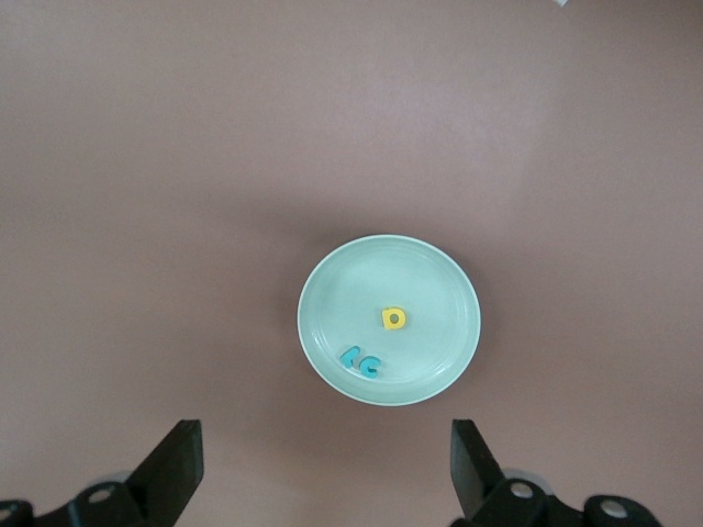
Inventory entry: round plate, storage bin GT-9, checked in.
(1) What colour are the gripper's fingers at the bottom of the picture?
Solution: The gripper's fingers are black.
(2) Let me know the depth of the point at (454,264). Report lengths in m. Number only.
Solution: 0.436
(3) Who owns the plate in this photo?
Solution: The photo can't tell that.
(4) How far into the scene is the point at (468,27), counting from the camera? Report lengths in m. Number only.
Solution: 0.406
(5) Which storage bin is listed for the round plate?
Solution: The round plate is listed in storage bin GT-9.
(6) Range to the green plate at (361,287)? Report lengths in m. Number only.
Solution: 0.472
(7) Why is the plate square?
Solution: The plate isn't square; it is round.
